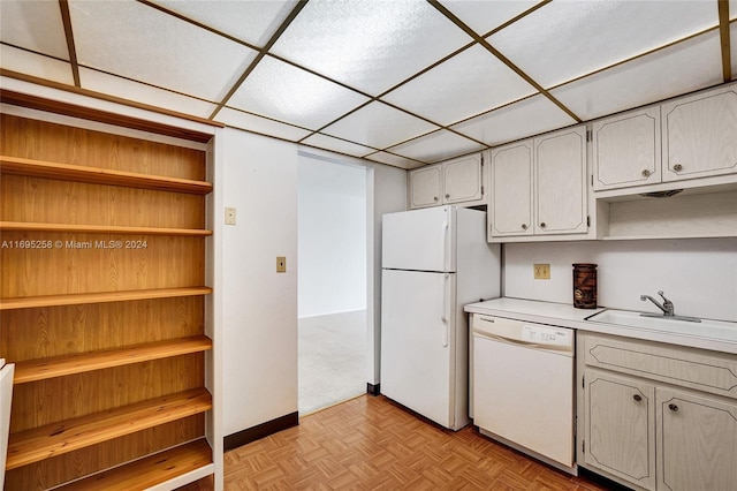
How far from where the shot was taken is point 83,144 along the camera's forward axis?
168cm

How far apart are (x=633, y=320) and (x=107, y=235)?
308 cm

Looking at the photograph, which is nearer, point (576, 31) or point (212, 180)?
point (576, 31)

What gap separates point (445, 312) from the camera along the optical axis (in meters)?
2.44

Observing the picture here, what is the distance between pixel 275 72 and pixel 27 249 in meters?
1.44

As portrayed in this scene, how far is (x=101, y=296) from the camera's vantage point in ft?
5.15

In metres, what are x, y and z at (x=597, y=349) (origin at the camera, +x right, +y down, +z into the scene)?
(1.31, 0.60, 1.88)

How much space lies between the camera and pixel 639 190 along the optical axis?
1945 millimetres

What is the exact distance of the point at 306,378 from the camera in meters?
3.46

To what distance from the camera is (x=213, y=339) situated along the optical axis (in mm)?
1824

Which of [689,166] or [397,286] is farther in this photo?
[397,286]

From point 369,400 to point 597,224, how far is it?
2.30 meters

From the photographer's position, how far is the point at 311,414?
8.93 feet

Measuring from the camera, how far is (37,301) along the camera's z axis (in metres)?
1.40

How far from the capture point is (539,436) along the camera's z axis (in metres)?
2.07

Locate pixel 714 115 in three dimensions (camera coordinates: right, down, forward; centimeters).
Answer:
(178, -67, 169)

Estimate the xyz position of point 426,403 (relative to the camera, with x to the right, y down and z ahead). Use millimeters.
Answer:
(456, 1242, 2564)

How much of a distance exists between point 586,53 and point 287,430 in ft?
9.58

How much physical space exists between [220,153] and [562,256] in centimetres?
253

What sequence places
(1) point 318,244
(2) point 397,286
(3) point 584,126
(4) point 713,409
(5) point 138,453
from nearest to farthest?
(4) point 713,409 < (5) point 138,453 < (3) point 584,126 < (2) point 397,286 < (1) point 318,244

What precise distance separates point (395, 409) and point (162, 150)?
8.49 feet

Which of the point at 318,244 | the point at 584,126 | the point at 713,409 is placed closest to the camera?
the point at 713,409

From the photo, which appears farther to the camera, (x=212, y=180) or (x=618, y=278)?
(x=618, y=278)
